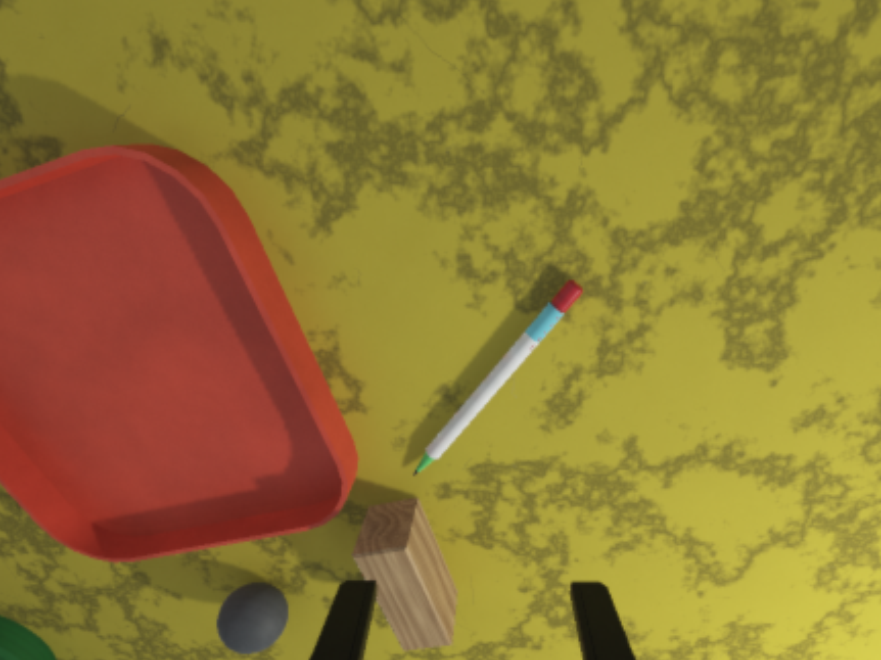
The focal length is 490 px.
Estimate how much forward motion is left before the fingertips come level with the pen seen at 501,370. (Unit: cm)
11.6 centimeters.
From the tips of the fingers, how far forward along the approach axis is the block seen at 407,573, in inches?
3.5 inches.
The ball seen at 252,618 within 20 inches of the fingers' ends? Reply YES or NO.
YES.
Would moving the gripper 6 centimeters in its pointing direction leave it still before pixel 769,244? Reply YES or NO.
YES.
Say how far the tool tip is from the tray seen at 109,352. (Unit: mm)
217 millimeters.
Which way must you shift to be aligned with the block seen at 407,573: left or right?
Left.
